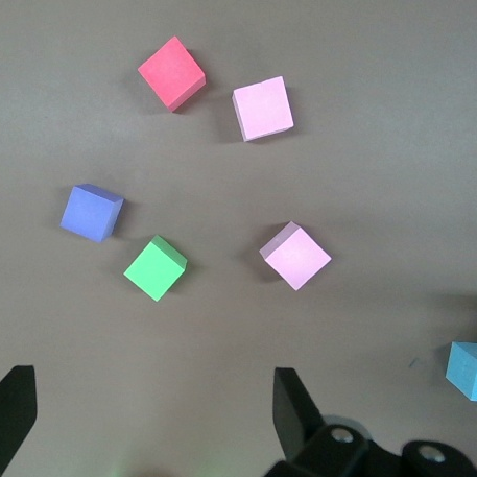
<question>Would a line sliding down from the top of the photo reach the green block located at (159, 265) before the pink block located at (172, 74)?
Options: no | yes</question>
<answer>no</answer>
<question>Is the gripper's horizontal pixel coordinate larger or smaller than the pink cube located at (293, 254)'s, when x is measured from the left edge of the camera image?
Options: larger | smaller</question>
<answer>smaller</answer>
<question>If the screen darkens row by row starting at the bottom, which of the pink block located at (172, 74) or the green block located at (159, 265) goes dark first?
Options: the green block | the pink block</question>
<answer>the green block</answer>
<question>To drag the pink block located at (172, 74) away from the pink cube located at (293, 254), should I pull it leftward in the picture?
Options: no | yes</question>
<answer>yes</answer>
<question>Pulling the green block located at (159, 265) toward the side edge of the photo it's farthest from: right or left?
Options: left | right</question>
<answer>right</answer>
